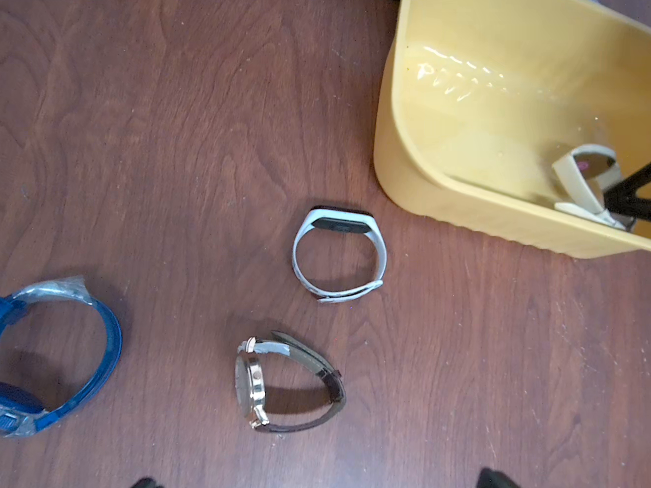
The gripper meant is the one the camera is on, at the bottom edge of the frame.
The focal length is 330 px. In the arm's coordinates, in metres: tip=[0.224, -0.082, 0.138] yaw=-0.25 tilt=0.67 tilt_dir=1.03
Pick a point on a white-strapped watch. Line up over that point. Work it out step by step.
White-strapped watch: pixel (333, 219)
Where the gripper would land: (283, 409)
Error right in the picture ≈ 0.030 m
Error up in the picture ≈ 0.119 m
Picture right, in the arm's axes = (cos(yaw), sin(yaw)) = (cos(-0.25), sin(-0.25)) = (0.969, -0.247)
Picture up, in the arm's axes = (-sin(yaw), cos(yaw)) = (0.247, 0.969)
Move = error right × picture right + error up × picture up = 0.030 × (0.969, -0.247) + 0.119 × (0.247, 0.969) = (0.058, 0.108) m
New position = tip + move = (0.224, -0.082) + (0.058, 0.108) = (0.282, 0.026) m
Length of the move = √(0.058² + 0.108²) = 0.123 m
Lined up already (within 0.02 m)? 0.123 ≥ 0.02, so no
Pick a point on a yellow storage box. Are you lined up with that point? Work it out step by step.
Yellow storage box: pixel (516, 78)
Where the gripper would land: (283, 409)
Error right in the picture ≈ 0.198 m
Error up in the picture ≈ 0.255 m
Picture right, in the arm's axes = (cos(yaw), sin(yaw)) = (cos(-0.25), sin(-0.25)) = (0.969, -0.247)
Picture up, in the arm's axes = (-sin(yaw), cos(yaw)) = (0.247, 0.969)
Move = error right × picture right + error up × picture up = 0.198 × (0.969, -0.247) + 0.255 × (0.247, 0.969) = (0.255, 0.198) m
New position = tip + move = (0.224, -0.082) + (0.255, 0.198) = (0.479, 0.116) m
Length of the move = √(0.255² + 0.198²) = 0.323 m
Lined up (within 0.02 m)? 0.323 ≥ 0.02, so no
